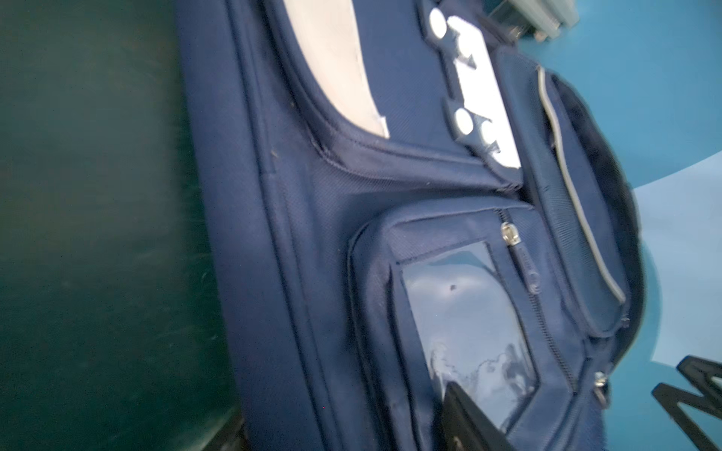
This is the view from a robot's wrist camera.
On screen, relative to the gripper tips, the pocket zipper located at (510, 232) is higher.
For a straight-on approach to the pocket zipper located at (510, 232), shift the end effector 8.6 cm to the right and 2.3 cm up.
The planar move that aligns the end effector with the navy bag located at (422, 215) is 2.6 cm to the right and 4.8 cm up.
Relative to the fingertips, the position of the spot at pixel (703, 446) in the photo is lower.
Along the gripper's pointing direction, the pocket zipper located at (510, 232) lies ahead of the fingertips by 6.5 cm.
